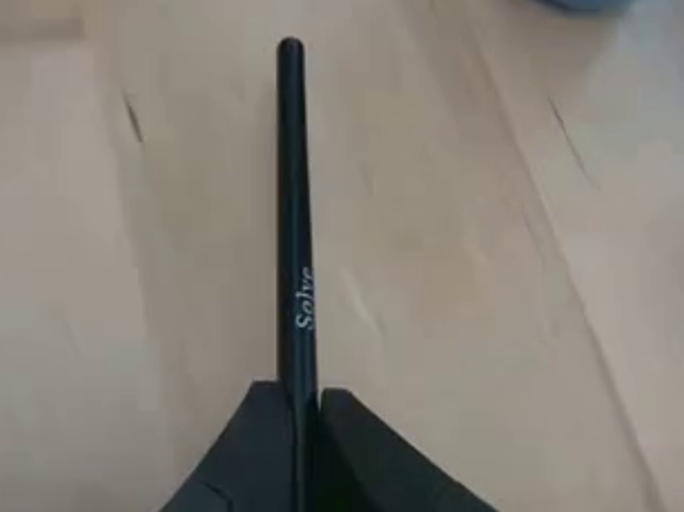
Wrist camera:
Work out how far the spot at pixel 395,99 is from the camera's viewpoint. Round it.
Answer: The depth is 17 centimeters.
